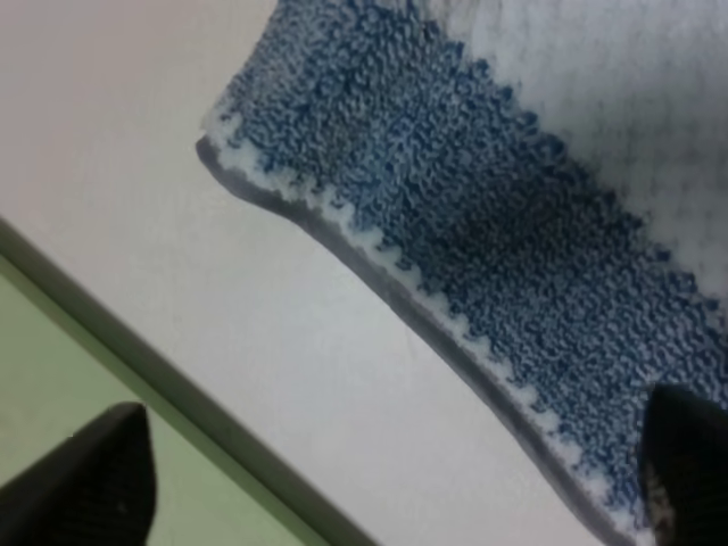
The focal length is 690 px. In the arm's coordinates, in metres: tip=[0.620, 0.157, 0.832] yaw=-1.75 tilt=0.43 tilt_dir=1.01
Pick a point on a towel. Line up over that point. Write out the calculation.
Towel: at (512, 164)
Going straight down, the gripper lands at: (478, 334)
Gap right in the picture ~ 0.005 m
Gap up in the picture ~ 0.045 m
Picture right, in the arm's axes = (cos(yaw), sin(yaw)) = (cos(-1.75), sin(-1.75)) = (-0.178, -0.984)
Picture up, in the arm's axes = (-sin(yaw), cos(yaw)) = (0.984, -0.178)
Move = gap right * picture right + gap up * picture up = 0.005 * (-0.178, -0.984) + 0.045 * (0.984, -0.178) = (0.043, -0.013) m
Goal = tip + move = (0.620, 0.157) + (0.043, -0.013) = (0.663, 0.144) m
Length of the move = sqrt(0.043**2 + (-0.013)**2) = 0.045 m
Lined up to begin with (within 0.02 m)? 0.045 >= 0.02, so no
